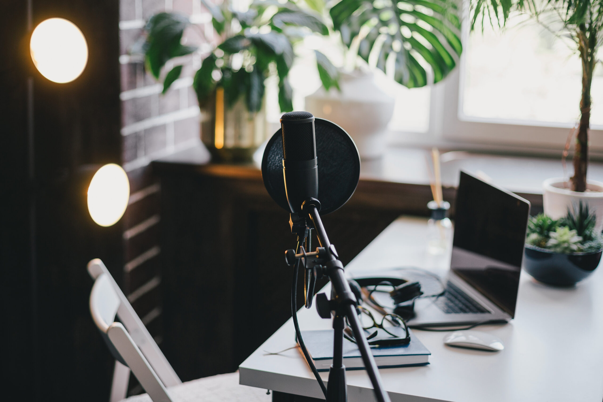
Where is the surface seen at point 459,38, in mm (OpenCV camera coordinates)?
(469, -483, 1671)

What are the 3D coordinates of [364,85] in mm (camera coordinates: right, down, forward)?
(211, -384, 1881)

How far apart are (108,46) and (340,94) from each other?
2.35ft

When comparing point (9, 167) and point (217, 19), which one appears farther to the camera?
point (217, 19)

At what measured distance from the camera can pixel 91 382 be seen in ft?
5.17

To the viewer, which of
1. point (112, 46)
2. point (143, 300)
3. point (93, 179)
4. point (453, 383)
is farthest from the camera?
point (143, 300)

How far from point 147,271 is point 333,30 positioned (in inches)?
39.2

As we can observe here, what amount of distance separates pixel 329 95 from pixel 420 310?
0.96 m

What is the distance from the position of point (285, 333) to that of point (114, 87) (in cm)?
88

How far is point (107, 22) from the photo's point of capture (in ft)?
4.86

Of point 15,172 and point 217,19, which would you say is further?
point 217,19

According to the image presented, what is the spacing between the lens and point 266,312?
6.51 feet

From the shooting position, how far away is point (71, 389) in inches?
59.7

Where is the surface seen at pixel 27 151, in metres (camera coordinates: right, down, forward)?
(-0.64, -0.12, 1.32)

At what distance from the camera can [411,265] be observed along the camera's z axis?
1.36 meters

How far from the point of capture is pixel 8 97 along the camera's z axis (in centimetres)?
126

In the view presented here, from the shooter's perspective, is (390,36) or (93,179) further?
(390,36)

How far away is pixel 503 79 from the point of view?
2.02 metres

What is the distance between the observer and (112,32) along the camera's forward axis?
1.50 meters

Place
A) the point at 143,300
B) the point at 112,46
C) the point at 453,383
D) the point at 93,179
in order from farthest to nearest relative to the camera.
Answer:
the point at 143,300, the point at 112,46, the point at 93,179, the point at 453,383

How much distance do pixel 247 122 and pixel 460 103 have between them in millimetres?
811

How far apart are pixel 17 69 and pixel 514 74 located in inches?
62.3

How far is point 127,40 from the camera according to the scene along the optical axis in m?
1.64
